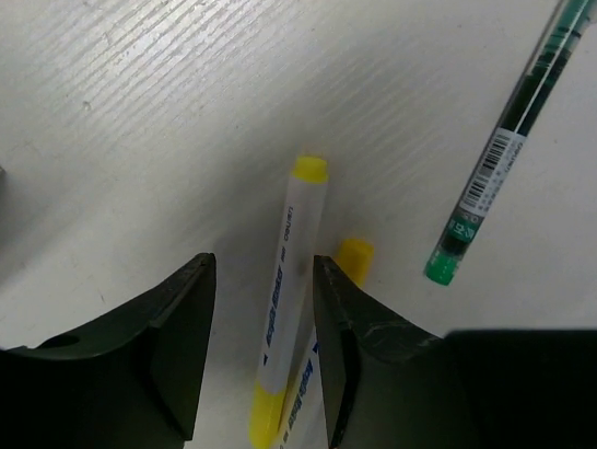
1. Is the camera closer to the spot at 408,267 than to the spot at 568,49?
No.
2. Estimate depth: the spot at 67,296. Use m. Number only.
0.156
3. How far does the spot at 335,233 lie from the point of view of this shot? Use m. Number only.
0.158
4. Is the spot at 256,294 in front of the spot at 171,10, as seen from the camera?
No.
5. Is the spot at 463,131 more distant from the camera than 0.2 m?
No.
